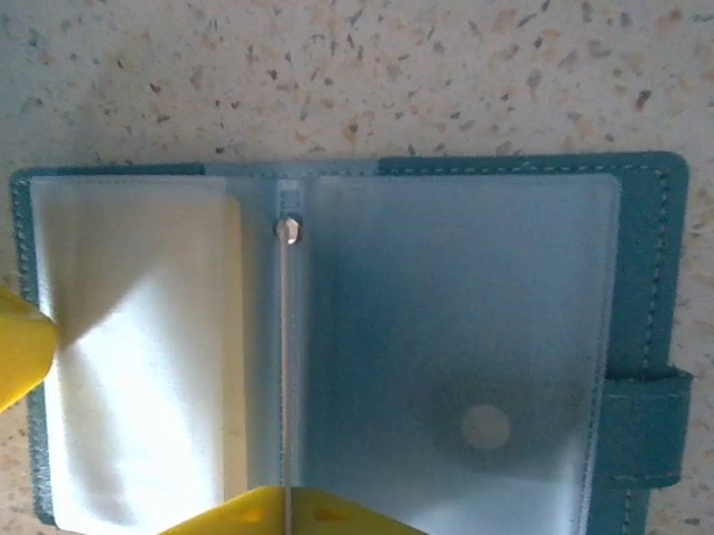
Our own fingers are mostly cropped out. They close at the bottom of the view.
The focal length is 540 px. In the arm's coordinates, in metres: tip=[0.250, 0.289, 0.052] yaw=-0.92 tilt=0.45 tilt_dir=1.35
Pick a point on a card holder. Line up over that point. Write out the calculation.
Card holder: at (634, 257)
Spot straight below the gripper: (332, 447)
Offset right in the image ~ 0.060 m
Offset up in the image ~ 0.044 m
Image right, in the arm's axes = (cos(yaw), sin(yaw)) = (cos(-0.92), sin(-0.92)) = (0.606, -0.796)
Image up, in the arm's axes = (-sin(yaw), cos(yaw)) = (0.796, 0.606)
Move = offset right * image right + offset up * image up = 0.060 * (0.606, -0.796) + 0.044 * (0.796, 0.606) = (0.071, -0.021) m
Goal = tip + move = (0.250, 0.289) + (0.071, -0.021) = (0.321, 0.268) m
Length of the move = sqrt(0.071**2 + (-0.021)**2) = 0.074 m
Lined up to begin with (within 0.02 m)? 0.074 >= 0.02, so no
